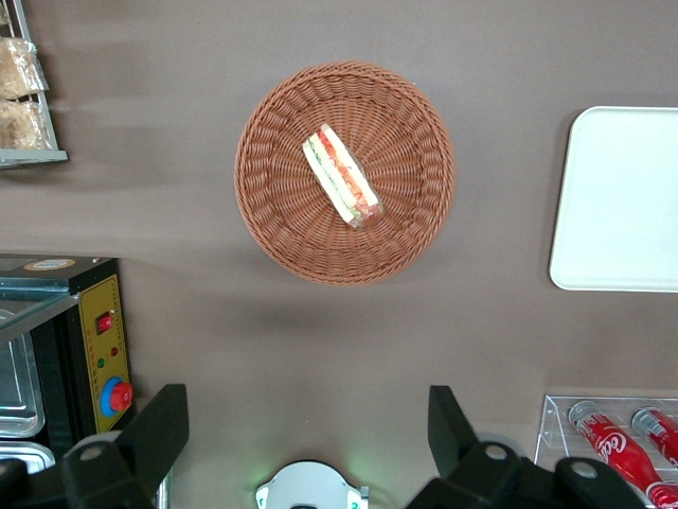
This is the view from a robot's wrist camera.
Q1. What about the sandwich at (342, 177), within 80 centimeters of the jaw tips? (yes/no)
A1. yes

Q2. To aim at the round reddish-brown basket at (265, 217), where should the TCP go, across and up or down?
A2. Slide 9.4 centimeters left and 4.1 centimeters up.

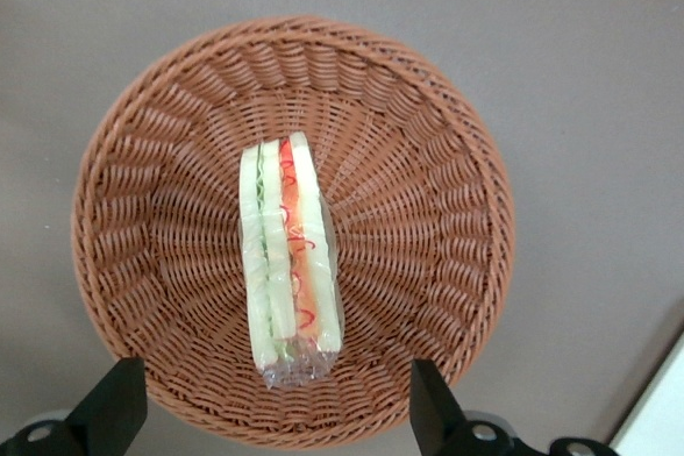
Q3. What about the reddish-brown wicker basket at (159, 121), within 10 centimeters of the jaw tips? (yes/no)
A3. no

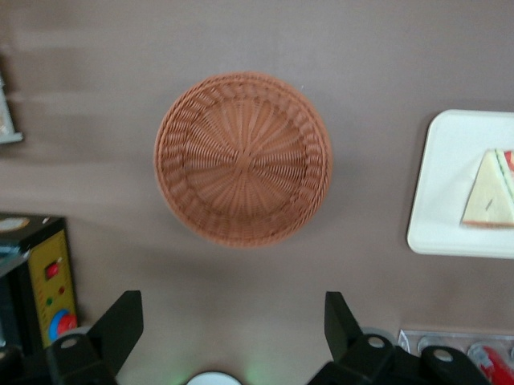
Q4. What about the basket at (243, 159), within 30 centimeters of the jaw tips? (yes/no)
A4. no

